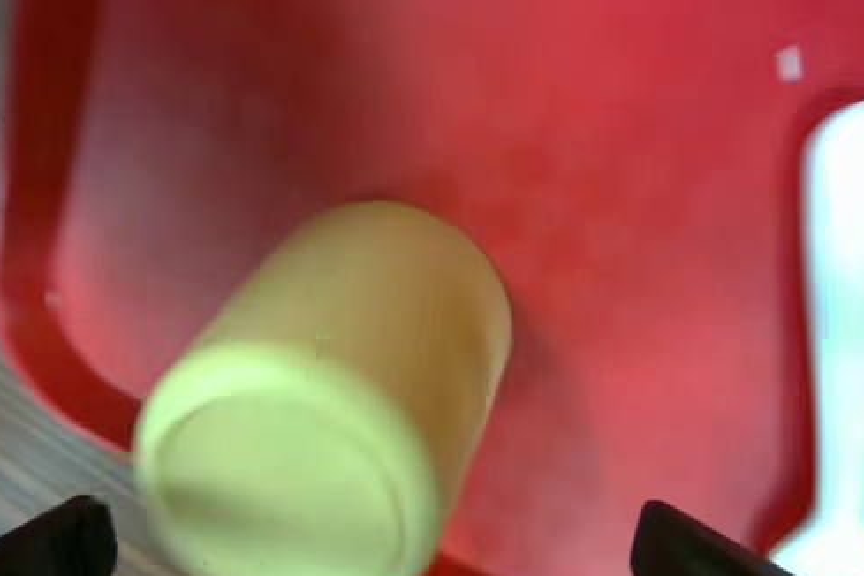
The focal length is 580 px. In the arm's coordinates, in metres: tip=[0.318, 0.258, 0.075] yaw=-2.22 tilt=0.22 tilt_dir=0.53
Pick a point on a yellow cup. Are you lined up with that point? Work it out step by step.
Yellow cup: at (311, 423)
Where the gripper would land: (365, 527)
Offset right in the picture: about -0.009 m
Offset up in the picture: about 0.018 m
Picture right, in the arm's axes = (cos(yaw), sin(yaw)) = (cos(-2.22), sin(-2.22)) = (-0.605, -0.797)
Picture up, in the arm's axes = (-sin(yaw), cos(yaw)) = (0.797, -0.605)
Move = offset right * picture right + offset up * picture up = -0.009 * (-0.605, -0.797) + 0.018 * (0.797, -0.605) = (0.020, -0.004) m
Target = tip + move = (0.318, 0.258) + (0.020, -0.004) = (0.338, 0.254) m
Length of the move = sqrt(0.020^2 + (-0.004)^2) = 0.02040 m
Lined up (within 0.02 m)? 0.02040 >= 0.02, so no
